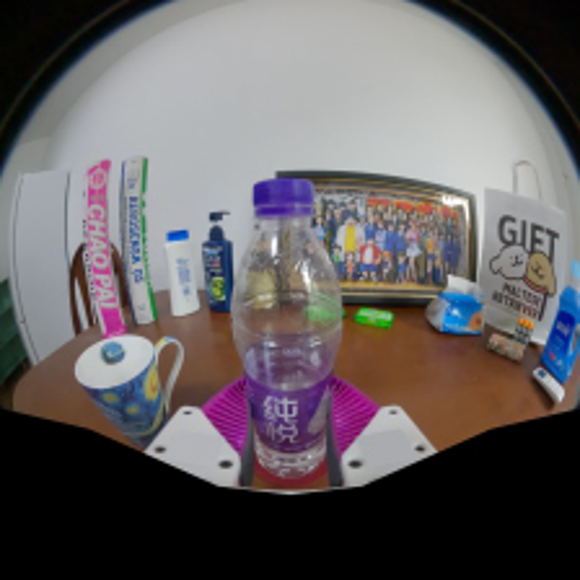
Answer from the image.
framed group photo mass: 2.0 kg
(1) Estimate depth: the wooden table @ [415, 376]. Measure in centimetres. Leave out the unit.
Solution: 28.9
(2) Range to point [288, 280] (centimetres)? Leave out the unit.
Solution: 9.5
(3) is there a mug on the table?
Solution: Yes, on the left
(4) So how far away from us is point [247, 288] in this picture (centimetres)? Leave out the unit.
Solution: 9.9
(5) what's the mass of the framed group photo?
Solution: The framed group photo has a mass of 2.0 kg.
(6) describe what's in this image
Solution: A gripper is around a clear plastic bottle with a purple cap on a brown table, with a mug, pump and lotion bottles, a framed group photo and a gift bag around it.
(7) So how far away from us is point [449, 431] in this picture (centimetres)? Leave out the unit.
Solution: 17.4
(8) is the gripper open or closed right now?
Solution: Open, around the bottle
